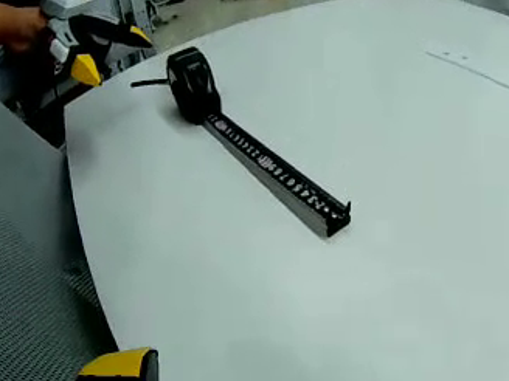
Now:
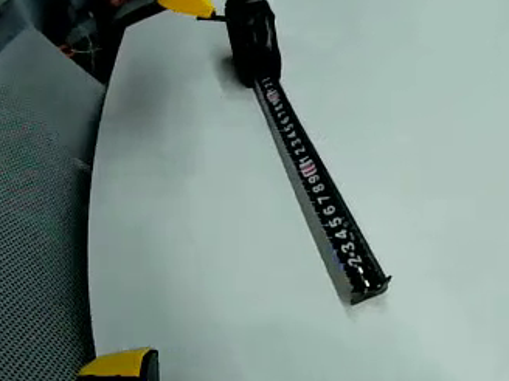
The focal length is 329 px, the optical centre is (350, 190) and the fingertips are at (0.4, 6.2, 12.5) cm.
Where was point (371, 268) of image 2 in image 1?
[333, 205]
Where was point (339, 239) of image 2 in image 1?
[304, 196]
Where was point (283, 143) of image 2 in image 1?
[240, 152]
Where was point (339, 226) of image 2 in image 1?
[301, 189]
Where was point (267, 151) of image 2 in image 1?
[229, 165]
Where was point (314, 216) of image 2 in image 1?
[282, 189]
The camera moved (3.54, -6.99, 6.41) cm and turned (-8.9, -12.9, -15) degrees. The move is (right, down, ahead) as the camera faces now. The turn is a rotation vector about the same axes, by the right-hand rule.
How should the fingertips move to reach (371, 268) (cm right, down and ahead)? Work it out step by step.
Match in image 1: (333, 205)
Lens distortion: small
With the camera's turn undone = (333, 205) rotated by (8.9, 12.9, 15) degrees = (410, 159)
Disparity in y = 159 - 268 = -109 px
Pixels from centre = 159 - 190 = -31 px
Depth = (focal length * move down - pixels from centre * move ahead) / disparity = (329 * (-6.99) - (-31) * 6.41) / (-109) = (-2299.71 - (-198.71)) / (-109) = -2101 / (-109) = 19.3 cm
Right of the camera = (x - centre x) * depth / focal length = (371 - 350) * 19.3 / 329 = 1.2 cm
Down from the camera = (y - centre y) * depth / focal length = (268 - 190) * 19.3 / 329 = 4.6 cm
From the fingertips = (right, down, depth) - fingertips = (1.2, 4.6, 19.3) - (0.4, 6.2, 12.5) = (0.8, -1.6, 6.8) cm
Between the fingers? no
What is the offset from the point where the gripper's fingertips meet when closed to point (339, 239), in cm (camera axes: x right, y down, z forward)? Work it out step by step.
Match in image 1: (304, 196)
Lens distortion: small
With the camera's turn undone = (304, 196) rotated by (8.9, 12.9, 15) degrees = (384, 143)
Disparity in y = 143 - 239 = -96 px
Pixels from centre = 143 - 190 = -47 px
Depth = (focal length * move down - pixels from centre * move ahead) / disparity = (329 * (-6.99) - (-47) * 6.41) / (-96) = (-2299.71 - (-301.27)) / (-96) = -1998.44 / (-96) = 20.8 cm
Right of the camera = (x - centre x) * depth / focal length = (339 - 350) * 20.8 / 329 = -0.7 cm
Down from the camera = (y - centre y) * depth / focal length = (239 - 190) * 20.8 / 329 = 3.1 cm
From the fingertips = (right, down, depth) - fingertips = (-0.7, 3.1, 20.8) - (0.4, 6.2, 12.5) = (-1.1, -3.1, 8.3) cm
Between the fingers? no
